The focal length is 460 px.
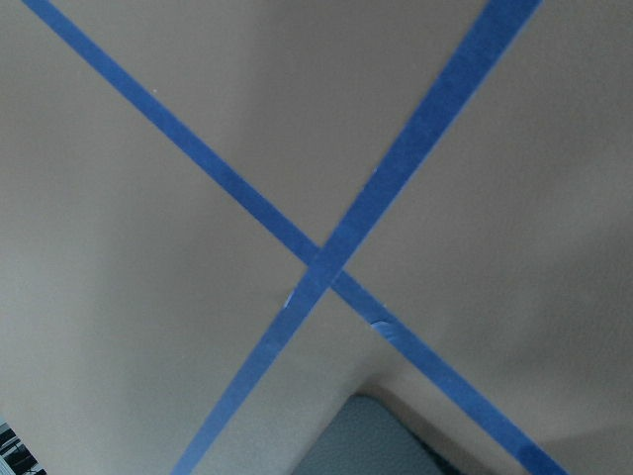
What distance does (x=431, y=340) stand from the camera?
15.1 centimetres

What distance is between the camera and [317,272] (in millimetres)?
167

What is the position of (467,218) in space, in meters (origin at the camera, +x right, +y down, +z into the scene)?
(0.043, -0.005, 0.131)

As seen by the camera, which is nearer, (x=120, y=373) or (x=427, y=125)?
(x=427, y=125)

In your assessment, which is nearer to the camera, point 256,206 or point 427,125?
point 427,125

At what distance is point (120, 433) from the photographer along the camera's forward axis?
306mm

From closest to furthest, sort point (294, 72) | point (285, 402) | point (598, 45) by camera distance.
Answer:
point (598, 45) < point (294, 72) < point (285, 402)

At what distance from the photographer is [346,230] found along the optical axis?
0.505 feet

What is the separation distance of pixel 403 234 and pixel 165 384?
177 millimetres

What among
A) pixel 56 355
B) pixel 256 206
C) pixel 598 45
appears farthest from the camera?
pixel 56 355

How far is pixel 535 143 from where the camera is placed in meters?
0.116

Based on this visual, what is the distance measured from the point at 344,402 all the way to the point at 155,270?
109 mm

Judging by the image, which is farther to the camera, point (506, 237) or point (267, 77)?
point (267, 77)

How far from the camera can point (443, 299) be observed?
0.144m

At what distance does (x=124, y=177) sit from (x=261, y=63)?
96mm

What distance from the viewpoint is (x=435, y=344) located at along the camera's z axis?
0.151 m

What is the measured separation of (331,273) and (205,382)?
110mm

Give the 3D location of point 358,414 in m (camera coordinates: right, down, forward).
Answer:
(0.016, 0.068, 0.175)

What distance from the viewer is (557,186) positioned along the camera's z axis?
11.6cm

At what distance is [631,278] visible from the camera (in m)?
0.114

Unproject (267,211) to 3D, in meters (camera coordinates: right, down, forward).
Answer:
(-0.018, -0.009, 0.169)

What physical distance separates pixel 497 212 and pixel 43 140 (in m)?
0.223

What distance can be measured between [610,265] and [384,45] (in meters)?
0.084
